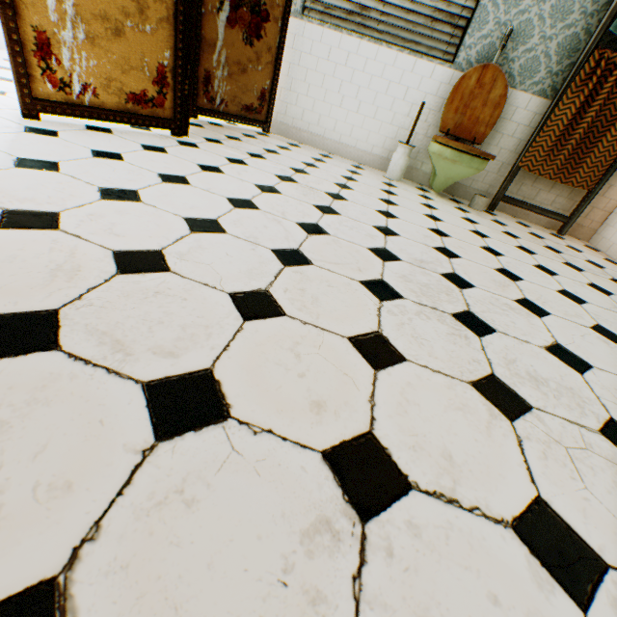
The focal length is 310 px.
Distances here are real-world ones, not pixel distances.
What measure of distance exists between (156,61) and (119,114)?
17.8 inches

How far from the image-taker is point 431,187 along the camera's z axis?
3766 mm

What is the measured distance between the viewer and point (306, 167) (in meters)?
2.93

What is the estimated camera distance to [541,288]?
1.92m

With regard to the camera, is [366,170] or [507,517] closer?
[507,517]

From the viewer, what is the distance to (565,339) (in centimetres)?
142

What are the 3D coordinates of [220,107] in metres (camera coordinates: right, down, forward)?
(-0.99, -2.26, 3.47)

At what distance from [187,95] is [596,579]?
3.25 m

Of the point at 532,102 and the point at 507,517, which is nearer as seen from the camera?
the point at 507,517

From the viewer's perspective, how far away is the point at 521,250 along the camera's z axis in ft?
8.48

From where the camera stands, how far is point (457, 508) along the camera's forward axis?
633 millimetres

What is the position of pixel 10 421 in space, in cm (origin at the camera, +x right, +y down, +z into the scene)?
(-52, 20, 54)

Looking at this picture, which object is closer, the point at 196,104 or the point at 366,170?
the point at 196,104

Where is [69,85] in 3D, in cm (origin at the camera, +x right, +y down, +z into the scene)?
(-148, -139, 192)

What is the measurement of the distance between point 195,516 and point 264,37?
4310mm

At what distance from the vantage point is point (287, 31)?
137 inches

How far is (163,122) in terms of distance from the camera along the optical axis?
2.38m

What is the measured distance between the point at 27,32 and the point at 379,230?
2.25 m

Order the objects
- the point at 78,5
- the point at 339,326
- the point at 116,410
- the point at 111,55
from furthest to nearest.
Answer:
the point at 111,55, the point at 78,5, the point at 339,326, the point at 116,410

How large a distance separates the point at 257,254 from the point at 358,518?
98cm

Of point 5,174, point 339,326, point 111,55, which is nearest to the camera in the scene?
point 339,326

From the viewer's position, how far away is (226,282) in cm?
105

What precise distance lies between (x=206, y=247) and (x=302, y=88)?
3.52 meters
